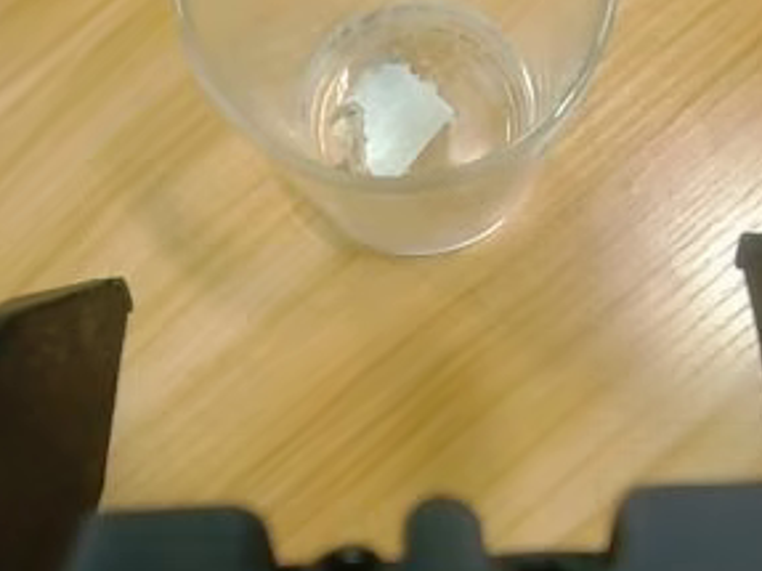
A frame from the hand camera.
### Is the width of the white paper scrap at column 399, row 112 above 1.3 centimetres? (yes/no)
Yes.

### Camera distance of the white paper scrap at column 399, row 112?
20.8 centimetres.

